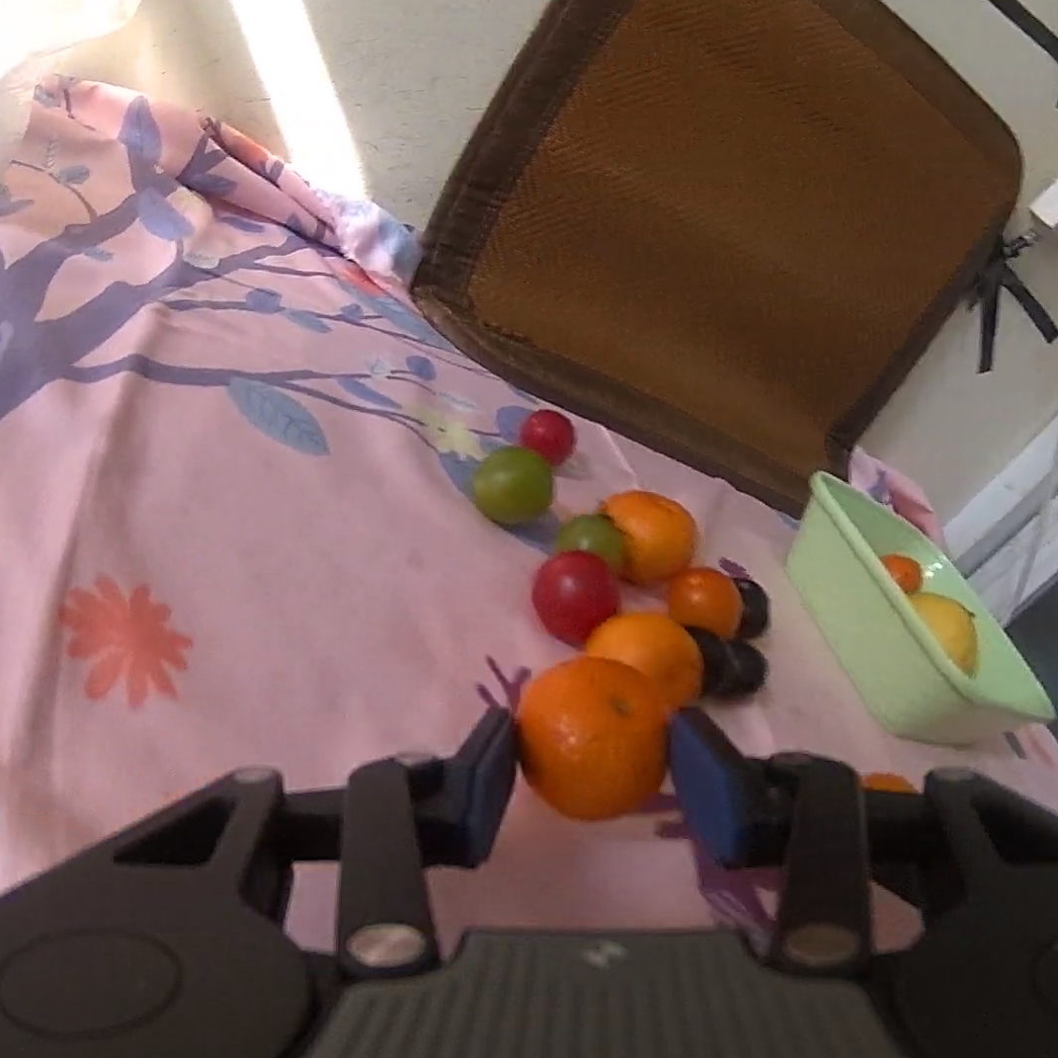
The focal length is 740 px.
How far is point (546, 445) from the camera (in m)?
0.314
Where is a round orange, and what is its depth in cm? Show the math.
Pixel: (595, 747)
Edges: (592, 657), (592, 819)
Span in pixels = 819 - 657 = 162 px
Real span ≈ 3.3 cm
Depth = focal length * real span / span in pixels = 740 * 3.3 / 162 = 15.1 cm
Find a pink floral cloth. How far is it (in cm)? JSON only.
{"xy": [139, 444], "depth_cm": 17.5}
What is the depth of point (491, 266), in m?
0.420
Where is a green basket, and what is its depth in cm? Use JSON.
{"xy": [913, 689], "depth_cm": 33.4}
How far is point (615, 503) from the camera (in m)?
0.287
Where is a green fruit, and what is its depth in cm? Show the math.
Pixel: (513, 484)
Edges: (472, 486), (552, 486)
Span in pixels = 552 - 472 = 80 px
Real span ≈ 2.9 cm
Depth = focal length * real span / span in pixels = 740 * 2.9 / 80 = 26.8 cm
